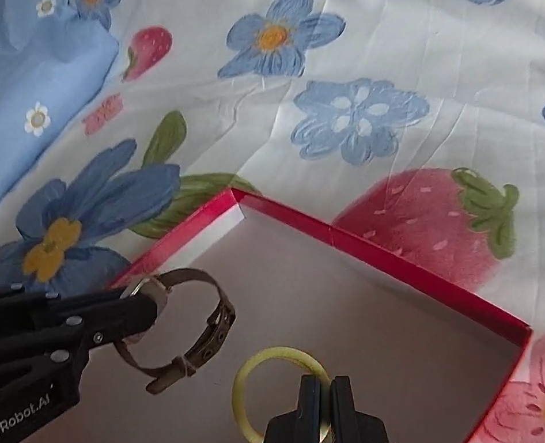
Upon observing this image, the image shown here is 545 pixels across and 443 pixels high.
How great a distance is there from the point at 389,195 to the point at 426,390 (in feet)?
0.436

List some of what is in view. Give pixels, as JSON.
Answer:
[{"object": "yellow ring bracelet", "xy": [255, 377]}]

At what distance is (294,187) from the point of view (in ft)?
0.882

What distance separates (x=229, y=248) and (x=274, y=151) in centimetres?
10.6

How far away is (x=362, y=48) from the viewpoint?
1.052ft

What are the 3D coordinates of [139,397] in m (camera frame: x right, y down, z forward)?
(-0.079, 0.095, 0.173)

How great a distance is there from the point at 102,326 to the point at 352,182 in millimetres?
188

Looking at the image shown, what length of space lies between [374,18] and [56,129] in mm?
482

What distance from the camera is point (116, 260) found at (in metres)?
0.258

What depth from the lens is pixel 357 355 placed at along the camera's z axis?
15.1cm

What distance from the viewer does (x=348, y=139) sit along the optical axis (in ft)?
0.921

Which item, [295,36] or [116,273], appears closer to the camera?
[116,273]

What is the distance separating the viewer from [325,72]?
32.9 centimetres

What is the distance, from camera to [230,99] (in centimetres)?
34.7

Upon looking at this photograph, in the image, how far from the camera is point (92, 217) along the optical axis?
31.4 centimetres

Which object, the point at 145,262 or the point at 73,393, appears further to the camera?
the point at 145,262

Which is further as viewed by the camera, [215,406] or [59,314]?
[215,406]

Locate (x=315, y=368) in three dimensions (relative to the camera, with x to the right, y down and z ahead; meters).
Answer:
(0.015, 0.053, 0.120)
